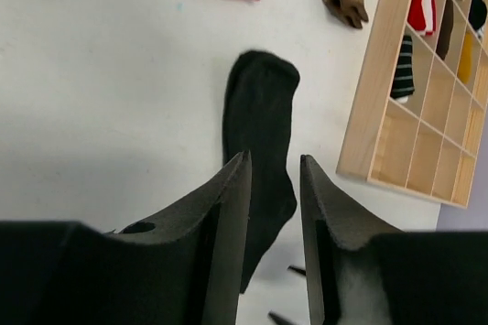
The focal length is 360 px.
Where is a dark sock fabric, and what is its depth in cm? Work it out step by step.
Pixel: (263, 83)
Edge pixels: (257, 264), (262, 53)
Size in the image = sqrt((262 - 257)**2 + (264 - 53)**2) = 211 px
Real size ~ 22.9 cm
Distance from the camera = focal length * real size / size in the image = 360 * 22.9 / 211 = 39.1 cm
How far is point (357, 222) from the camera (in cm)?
7.8
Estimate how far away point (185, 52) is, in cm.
30.8
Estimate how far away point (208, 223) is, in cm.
7.9
